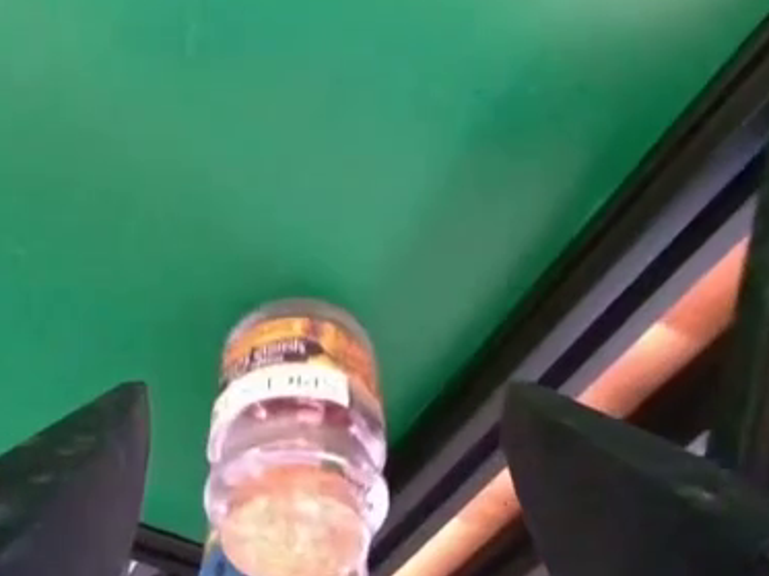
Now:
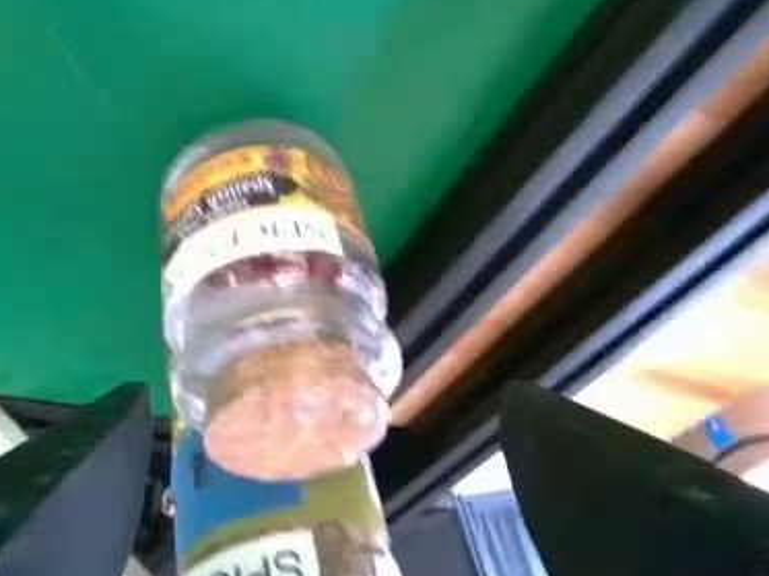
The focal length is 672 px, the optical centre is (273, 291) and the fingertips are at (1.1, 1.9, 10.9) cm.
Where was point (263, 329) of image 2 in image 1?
[278, 453]
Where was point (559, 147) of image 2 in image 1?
[543, 340]
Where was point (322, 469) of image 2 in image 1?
out of view
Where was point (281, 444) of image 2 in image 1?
[281, 550]
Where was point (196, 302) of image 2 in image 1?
[233, 427]
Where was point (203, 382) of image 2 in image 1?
[226, 491]
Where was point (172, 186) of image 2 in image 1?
[232, 342]
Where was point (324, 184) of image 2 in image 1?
[346, 352]
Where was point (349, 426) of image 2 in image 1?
[338, 542]
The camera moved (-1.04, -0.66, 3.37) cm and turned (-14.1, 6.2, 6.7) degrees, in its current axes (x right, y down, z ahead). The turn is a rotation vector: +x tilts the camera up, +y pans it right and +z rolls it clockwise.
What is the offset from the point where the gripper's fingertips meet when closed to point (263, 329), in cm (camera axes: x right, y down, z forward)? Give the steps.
Same point in image 1: (278, 453)
Lens distortion: small
With the camera's turn undone = (278, 453) rotated by (14.1, -6.2, -6.7) degrees = (215, 288)
Parallax in x = 215 - 263 = -48 px
Pixels from centre = 215 - 273 = -58 px
Depth = (focal length * move right - pixels from centre * move ahead) / parallax = (672 * (-1.04) - (-58) * 3.37) / (-48) = (-698.88 - (-195.46)) / (-48) = -503.42 / (-48) = 10.5 cm
Right of the camera = (x - centre x) * depth / focal length = (263 - 273) * 10.5 / 672 = -0.2 cm
Down from the camera = (y - centre y) * depth / focal length = (329 - 291) * 10.5 / 672 = 0.6 cm
Offset = (right, down, depth) - fingertips = (-0.2, 0.6, 10.5) - (1.1, 1.9, 10.9) = (-1.3, -1.3, -0.4) cm
Would the fingertips close on that exact spot? maybe
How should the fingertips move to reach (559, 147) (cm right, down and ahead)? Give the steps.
Same point in image 1: (543, 340)
Lens distortion: small
With the camera's turn undone = (543, 340) rotated by (14.1, -6.2, -6.7) degrees = (460, 147)
Parallax in x = 460 - 559 = -99 px
Pixels from centre = 460 - 273 = 187 px
Depth = (focal length * move right - pixels from centre * move ahead) / parallax = (672 * (-1.04) - 187 * 3.37) / (-99) = (-698.88 - 630.19) / (-99) = -1329.07 / (-99) = 13.4 cm
Right of the camera = (x - centre x) * depth / focal length = (559 - 273) * 13.4 / 672 = 5.7 cm
Down from the camera = (y - centre y) * depth / focal length = (147 - 291) * 13.4 / 672 = -2.9 cm
Offset = (right, down, depth) - fingertips = (5.7, -2.9, 13.4) - (1.1, 1.9, 10.9) = (4.6, -4.8, 2.5) cm
Would the fingertips close on that exact spot? no
